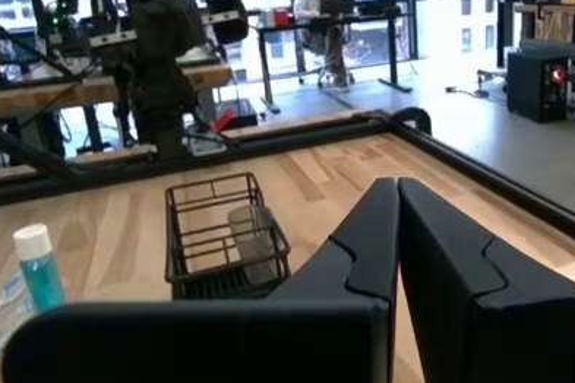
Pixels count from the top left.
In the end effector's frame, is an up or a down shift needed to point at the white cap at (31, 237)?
Down
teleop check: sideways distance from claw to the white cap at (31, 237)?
26.1 cm to the left
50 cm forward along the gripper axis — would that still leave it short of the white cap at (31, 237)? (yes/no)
No
